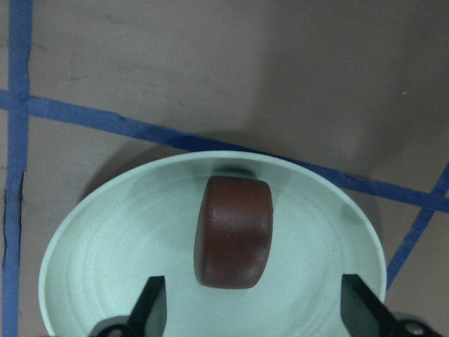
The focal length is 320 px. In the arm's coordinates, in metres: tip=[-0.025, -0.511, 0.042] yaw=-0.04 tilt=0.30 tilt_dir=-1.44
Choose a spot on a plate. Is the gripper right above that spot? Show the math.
Plate: at (128, 234)
Where the gripper would land: (250, 281)
Error right in the picture ≈ -0.067 m
Error up in the picture ≈ 0.006 m
Picture right, in the arm's axes = (cos(yaw), sin(yaw)) = (cos(-0.04), sin(-0.04)) = (0.999, -0.040)
Picture up, in the arm's axes = (-sin(yaw), cos(yaw)) = (0.040, 0.999)
Move = error right × picture right + error up × picture up = -0.067 × (0.999, -0.040) + 0.006 × (0.040, 0.999) = (-0.067, 0.009) m
New position = tip + move = (-0.025, -0.511) + (-0.067, 0.009) = (-0.092, -0.502) m
Length of the move = √((-0.067)² + 0.009²) = 0.068 m
Lined up (within 0.02 m)? 0.068 ≥ 0.02, so no
